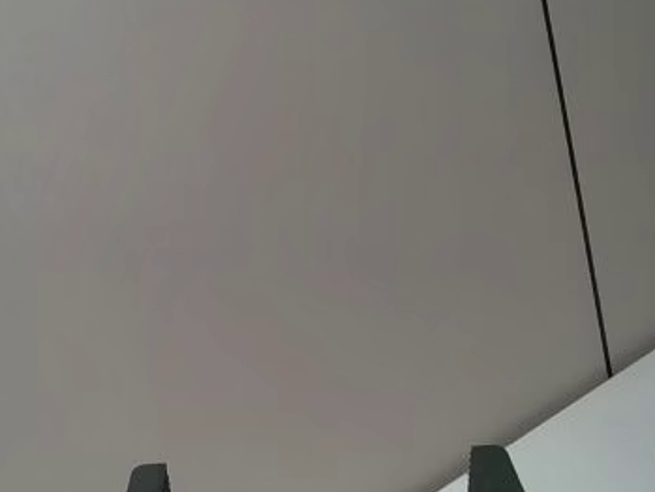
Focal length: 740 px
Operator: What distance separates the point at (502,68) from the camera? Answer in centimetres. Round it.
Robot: From where the picture was taken, the point at (502,68) is about 48 cm away.
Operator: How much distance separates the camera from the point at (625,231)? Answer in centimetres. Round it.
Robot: Measured from the camera, the point at (625,231) is 57 cm away.
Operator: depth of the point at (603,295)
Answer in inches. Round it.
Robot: The distance between the lens and the point at (603,295) is 22 in.
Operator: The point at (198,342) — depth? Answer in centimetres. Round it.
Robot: From where the picture was taken, the point at (198,342) is about 40 cm away.
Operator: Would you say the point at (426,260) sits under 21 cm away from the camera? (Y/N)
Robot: N.
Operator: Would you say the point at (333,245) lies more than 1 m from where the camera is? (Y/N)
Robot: N.
